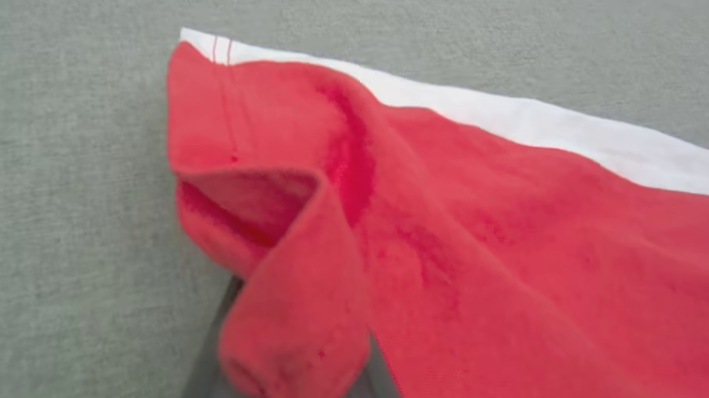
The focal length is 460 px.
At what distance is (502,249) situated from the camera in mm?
157

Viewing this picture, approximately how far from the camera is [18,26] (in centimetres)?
17.1

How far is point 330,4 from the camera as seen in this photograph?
235 millimetres

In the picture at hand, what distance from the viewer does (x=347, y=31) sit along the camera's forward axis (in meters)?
0.224

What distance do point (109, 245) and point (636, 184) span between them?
0.663 ft

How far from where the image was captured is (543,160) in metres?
0.187

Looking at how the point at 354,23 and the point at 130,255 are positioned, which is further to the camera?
the point at 354,23

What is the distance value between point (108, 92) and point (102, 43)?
2.9 cm

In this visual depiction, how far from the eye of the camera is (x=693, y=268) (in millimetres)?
170

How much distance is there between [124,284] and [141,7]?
0.135m

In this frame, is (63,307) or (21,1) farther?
(21,1)

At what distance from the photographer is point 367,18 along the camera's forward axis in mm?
236

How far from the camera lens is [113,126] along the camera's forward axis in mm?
155

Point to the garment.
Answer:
[592, 310]

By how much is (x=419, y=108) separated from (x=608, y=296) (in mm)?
96

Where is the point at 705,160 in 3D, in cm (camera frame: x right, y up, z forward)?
(16.5, 1.8, 23.2)

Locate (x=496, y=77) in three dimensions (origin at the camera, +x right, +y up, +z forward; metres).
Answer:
(0.068, 0.059, 0.234)

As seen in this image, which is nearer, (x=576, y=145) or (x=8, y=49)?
(x=8, y=49)
